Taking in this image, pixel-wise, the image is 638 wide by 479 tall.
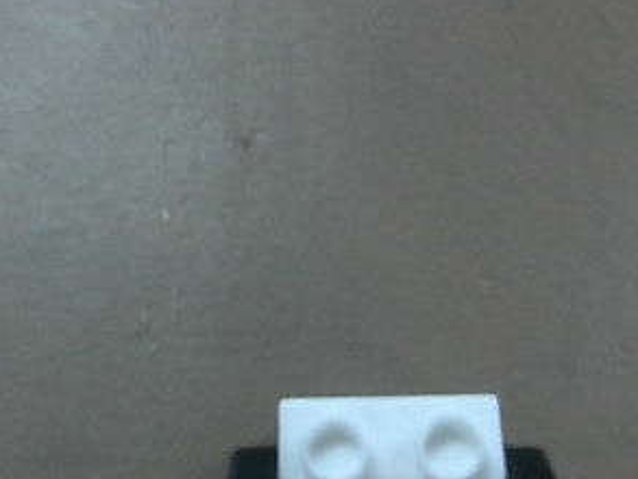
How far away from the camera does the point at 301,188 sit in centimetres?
18.1

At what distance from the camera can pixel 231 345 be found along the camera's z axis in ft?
0.559

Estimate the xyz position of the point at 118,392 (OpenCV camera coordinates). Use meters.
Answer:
(-0.033, 0.025, 0.167)

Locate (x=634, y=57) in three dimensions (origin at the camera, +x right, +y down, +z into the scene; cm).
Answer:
(6.2, -3.6, 19.4)

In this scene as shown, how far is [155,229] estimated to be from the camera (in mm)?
177

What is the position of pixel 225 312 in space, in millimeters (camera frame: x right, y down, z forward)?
(-16, 12, 172)

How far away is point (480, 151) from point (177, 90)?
0.057 metres

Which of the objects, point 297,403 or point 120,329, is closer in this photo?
point 297,403

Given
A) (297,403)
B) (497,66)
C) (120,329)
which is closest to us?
(297,403)

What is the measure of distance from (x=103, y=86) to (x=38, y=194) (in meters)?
0.024

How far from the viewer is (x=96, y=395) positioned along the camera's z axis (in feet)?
0.546

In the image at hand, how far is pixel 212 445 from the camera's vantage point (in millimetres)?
165

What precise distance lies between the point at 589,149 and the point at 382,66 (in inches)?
1.64

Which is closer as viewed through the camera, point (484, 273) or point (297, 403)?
point (297, 403)

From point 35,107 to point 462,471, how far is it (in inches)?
3.92

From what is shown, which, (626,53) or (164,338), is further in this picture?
(626,53)

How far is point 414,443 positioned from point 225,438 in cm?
3.5

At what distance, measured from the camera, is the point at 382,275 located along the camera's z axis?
17.6cm

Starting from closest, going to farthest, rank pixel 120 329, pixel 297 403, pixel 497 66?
1. pixel 297 403
2. pixel 120 329
3. pixel 497 66

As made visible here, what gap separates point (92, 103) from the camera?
18.4 centimetres

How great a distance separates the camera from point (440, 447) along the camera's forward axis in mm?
145

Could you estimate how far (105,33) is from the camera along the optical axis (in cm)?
18.9

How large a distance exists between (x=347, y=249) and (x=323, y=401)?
0.121 feet
